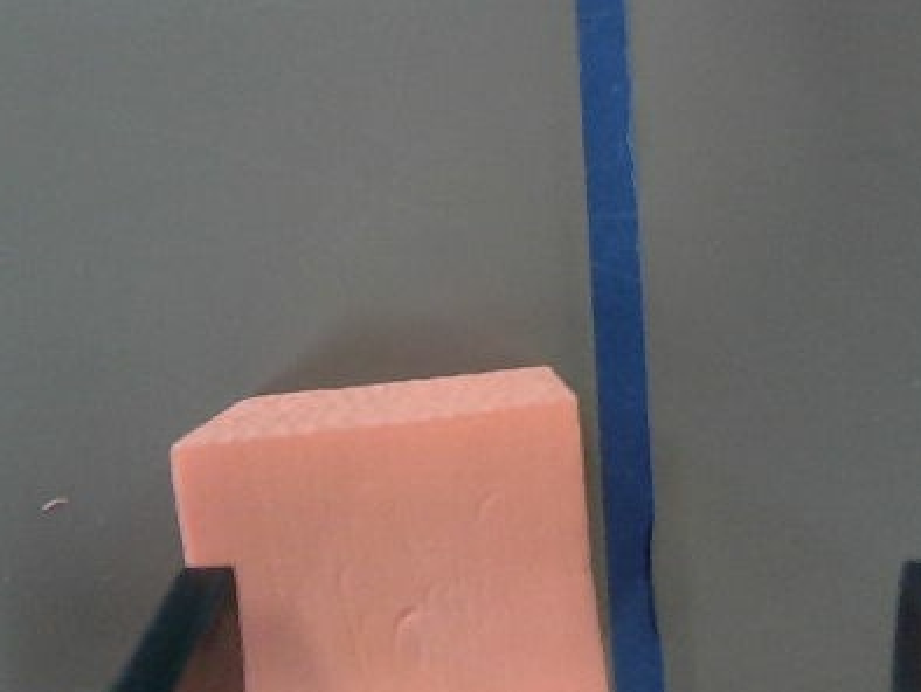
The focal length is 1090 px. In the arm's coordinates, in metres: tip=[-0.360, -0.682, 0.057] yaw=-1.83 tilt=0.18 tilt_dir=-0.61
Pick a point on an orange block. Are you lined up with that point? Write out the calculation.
Orange block: at (398, 527)
Where the gripper would land: (565, 595)
Offset right in the picture: about -0.024 m
Offset up in the picture: about 0.011 m
Picture right, in the arm's axes = (cos(yaw), sin(yaw)) = (cos(-1.83), sin(-1.83)) = (-0.256, -0.967)
Picture up, in the arm's axes = (-sin(yaw), cos(yaw)) = (0.967, -0.256)
Move = offset right * picture right + offset up * picture up = -0.024 * (-0.256, -0.967) + 0.011 * (0.967, -0.256) = (0.017, 0.020) m
Target = tip + move = (-0.360, -0.682) + (0.017, 0.020) = (-0.343, -0.662) m
Distance to move = sqrt(0.017^2 + 0.020^2) = 0.026 m
Lined up (within 0.02 m)? 0.026 >= 0.02, so no
